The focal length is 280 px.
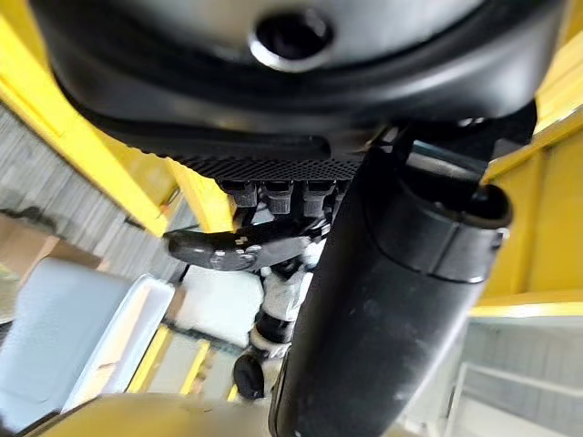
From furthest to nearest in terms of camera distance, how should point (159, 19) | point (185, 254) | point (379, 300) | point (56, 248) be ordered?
point (56, 248) → point (185, 254) → point (379, 300) → point (159, 19)

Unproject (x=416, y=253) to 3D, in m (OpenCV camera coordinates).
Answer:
(0.025, 0.005, 0.061)

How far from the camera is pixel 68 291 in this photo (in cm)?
76.1

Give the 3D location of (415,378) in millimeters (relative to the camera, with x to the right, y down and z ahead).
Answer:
(31, 42, 77)

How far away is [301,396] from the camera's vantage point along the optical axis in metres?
0.090

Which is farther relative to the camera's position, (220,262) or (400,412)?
(220,262)

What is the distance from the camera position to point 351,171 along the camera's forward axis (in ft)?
0.286

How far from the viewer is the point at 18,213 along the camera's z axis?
2.670 feet

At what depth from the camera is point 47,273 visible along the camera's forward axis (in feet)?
2.463

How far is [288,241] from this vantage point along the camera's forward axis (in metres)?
0.215

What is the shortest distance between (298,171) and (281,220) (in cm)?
13.5

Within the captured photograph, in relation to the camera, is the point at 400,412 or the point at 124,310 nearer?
the point at 400,412

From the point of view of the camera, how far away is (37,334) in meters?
0.732

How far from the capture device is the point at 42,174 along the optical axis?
33.10 inches

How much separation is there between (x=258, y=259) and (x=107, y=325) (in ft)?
2.682

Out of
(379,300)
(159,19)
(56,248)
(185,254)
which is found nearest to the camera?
(159,19)

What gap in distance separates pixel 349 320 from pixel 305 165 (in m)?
0.047

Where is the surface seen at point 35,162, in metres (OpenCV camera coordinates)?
(-0.790, -0.197, 0.805)

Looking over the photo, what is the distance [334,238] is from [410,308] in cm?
2.5

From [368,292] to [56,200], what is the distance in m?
1.214

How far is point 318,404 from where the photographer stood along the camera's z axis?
0.086 meters

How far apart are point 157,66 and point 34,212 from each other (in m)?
1.159

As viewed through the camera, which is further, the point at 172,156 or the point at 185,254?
the point at 185,254
